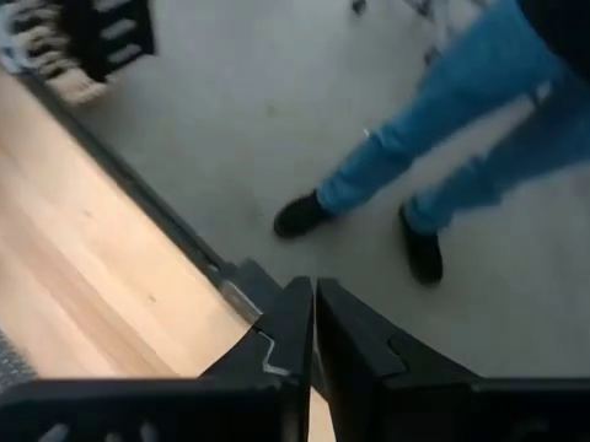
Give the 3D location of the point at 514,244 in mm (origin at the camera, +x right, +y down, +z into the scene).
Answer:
(741, 82, 1374)

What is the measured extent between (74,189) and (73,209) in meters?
0.018

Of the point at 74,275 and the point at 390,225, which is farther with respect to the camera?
the point at 390,225

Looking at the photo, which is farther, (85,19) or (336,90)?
(336,90)

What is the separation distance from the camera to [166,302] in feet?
1.002

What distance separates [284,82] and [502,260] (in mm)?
961

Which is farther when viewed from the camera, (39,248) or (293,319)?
(39,248)

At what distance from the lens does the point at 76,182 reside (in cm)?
33.2

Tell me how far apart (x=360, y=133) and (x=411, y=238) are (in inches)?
16.51

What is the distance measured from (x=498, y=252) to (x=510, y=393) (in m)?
1.470

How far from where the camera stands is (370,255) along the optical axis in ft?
4.052

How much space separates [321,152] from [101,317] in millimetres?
1123

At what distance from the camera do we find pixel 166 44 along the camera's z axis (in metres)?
1.373

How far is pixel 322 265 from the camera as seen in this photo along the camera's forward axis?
3.893 feet

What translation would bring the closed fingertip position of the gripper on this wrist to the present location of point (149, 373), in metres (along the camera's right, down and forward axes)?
(-0.111, 0.091, 0.174)

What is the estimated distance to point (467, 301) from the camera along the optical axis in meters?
1.249

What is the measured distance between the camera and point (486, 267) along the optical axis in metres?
1.314

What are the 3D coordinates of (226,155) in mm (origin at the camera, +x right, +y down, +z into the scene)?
(-218, -209, 1260)

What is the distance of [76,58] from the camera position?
48.2 centimetres

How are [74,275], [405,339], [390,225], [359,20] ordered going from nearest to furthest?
[405,339], [74,275], [390,225], [359,20]

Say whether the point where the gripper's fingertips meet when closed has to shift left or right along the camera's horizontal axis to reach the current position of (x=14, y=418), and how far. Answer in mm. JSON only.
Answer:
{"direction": "left", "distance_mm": 30}

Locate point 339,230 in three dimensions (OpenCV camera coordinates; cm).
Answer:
(13.7, 2.9, 124.5)

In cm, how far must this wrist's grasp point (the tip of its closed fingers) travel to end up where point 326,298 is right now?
2.0

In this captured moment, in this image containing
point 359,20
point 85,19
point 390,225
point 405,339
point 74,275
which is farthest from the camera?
point 359,20

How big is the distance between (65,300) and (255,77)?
4.123 feet

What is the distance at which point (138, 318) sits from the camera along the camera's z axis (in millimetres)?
296

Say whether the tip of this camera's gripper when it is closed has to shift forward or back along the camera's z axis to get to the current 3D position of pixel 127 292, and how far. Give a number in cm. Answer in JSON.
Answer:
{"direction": "forward", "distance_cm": 19.5}
